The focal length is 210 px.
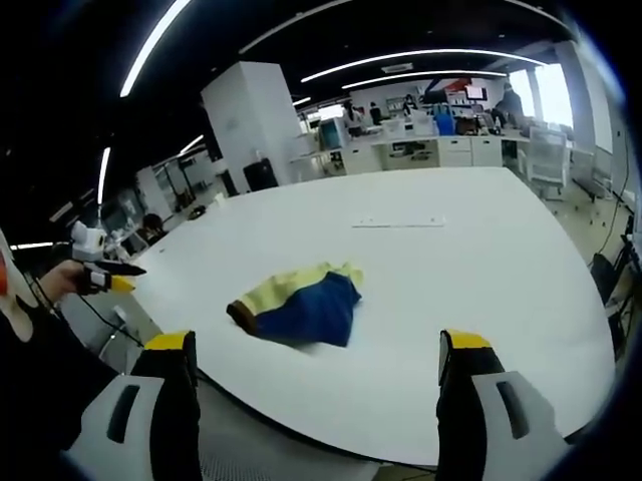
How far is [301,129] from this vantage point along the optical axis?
10.907 feet

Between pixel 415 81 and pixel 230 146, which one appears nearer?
pixel 230 146

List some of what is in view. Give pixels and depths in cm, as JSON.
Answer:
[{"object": "white pillar", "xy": [251, 121], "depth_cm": 262.2}]

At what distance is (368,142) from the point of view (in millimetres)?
2238

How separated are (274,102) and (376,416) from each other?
3584 mm

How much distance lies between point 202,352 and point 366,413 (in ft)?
1.226

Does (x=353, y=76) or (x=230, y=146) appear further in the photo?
(x=353, y=76)

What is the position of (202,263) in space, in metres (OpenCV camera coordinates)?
(-0.473, 0.090, 0.790)

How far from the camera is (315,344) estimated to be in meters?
0.352

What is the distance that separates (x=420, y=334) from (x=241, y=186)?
3570 mm

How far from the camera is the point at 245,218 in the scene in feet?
3.549

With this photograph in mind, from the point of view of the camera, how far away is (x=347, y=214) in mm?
760

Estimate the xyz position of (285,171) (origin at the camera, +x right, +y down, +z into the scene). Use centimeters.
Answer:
(-46.1, -104.2, 304.1)

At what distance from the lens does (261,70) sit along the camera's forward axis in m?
2.454

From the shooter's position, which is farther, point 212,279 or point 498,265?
point 212,279

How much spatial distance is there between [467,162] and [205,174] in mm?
6372

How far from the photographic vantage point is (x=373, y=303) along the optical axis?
1.292 ft

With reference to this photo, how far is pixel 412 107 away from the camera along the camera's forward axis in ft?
15.183
